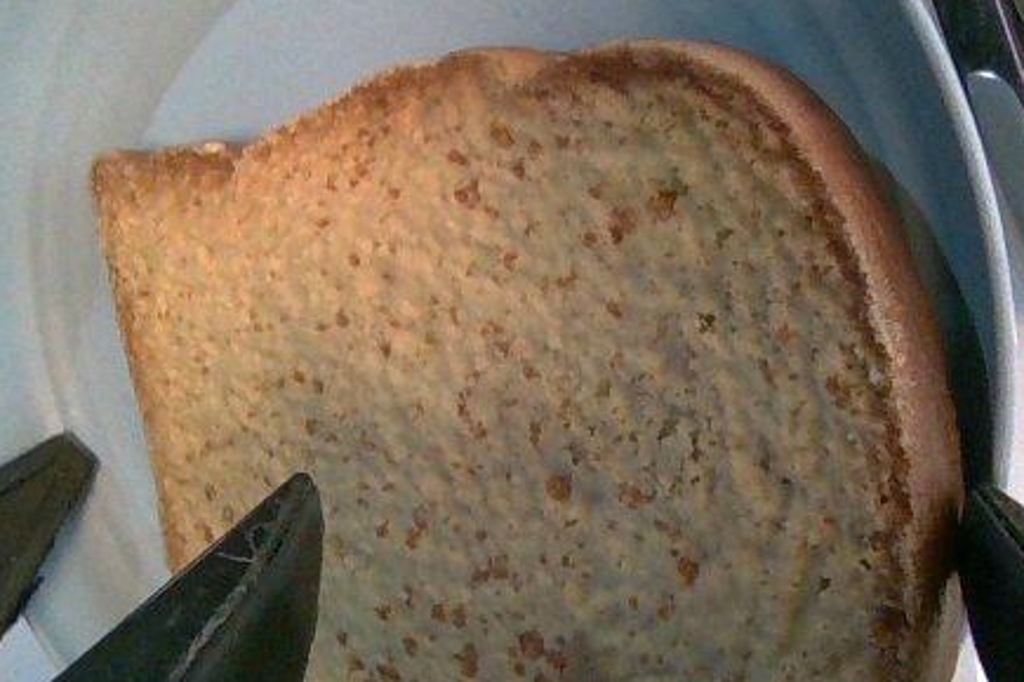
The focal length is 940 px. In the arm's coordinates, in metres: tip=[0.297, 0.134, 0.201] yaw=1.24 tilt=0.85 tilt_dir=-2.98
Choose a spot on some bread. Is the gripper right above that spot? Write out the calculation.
Bread: pixel (537, 433)
Spot straight below the gripper: (678, 511)
Error right in the picture ~ -0.020 m
Error up in the picture ~ 0.010 m
Picture right, in the arm's axes = (cos(yaw), sin(yaw)) = (cos(1.24), sin(1.24)) = (0.325, 0.946)
Picture up, in the arm's axes = (-sin(yaw), cos(yaw)) = (-0.946, 0.325)
Move = error right * picture right + error up * picture up = -0.020 * (0.325, 0.946) + 0.010 * (-0.946, 0.325) = (-0.016, -0.016) m
New position = tip + move = (0.297, 0.134) + (-0.016, -0.016) = (0.281, 0.118) m
Distance to move = sqrt((-0.016)**2 + (-0.016)**2) = 0.023 m
Lined up (within 0.02 m)? 0.023 >= 0.02, so no
